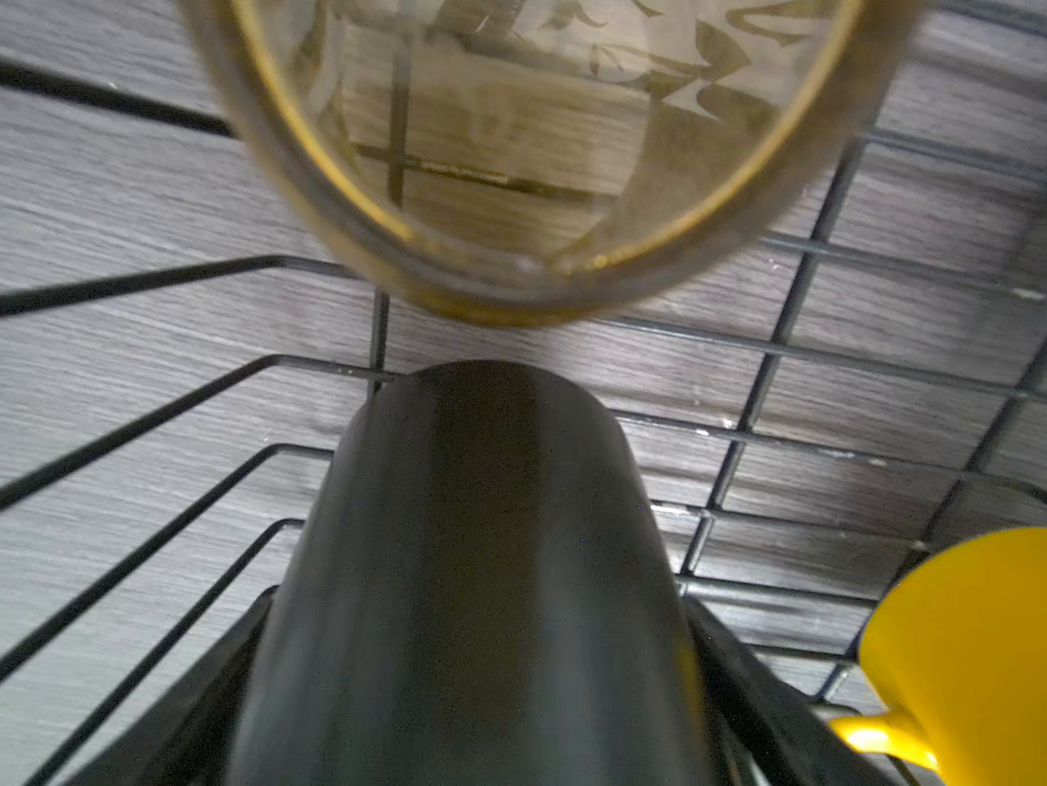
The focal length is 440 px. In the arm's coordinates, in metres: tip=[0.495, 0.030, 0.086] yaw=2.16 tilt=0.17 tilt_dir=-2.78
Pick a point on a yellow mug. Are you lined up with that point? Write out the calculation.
Yellow mug: pixel (972, 645)
Going straight down, the gripper lands at: (460, 479)
Offset right in the picture ≈ 0.150 m
Offset up in the picture ≈ -0.033 m
Picture right, in the arm's axes = (cos(yaw), sin(yaw)) = (cos(2.16), sin(2.16)) = (-0.556, 0.831)
Picture up, in the arm's axes = (-sin(yaw), cos(yaw)) = (-0.831, -0.556)
Move = offset right * picture right + offset up * picture up = 0.150 * (-0.556, 0.831) + (-0.033) * (-0.831, -0.556) = (-0.056, 0.143) m
New position = tip + move = (0.495, 0.030) + (-0.056, 0.143) = (0.439, 0.173) m
Distance to move = sqrt((-0.056)^2 + 0.143^2) = 0.154 m
Lined up (within 0.02 m)? 0.154 >= 0.02, so no
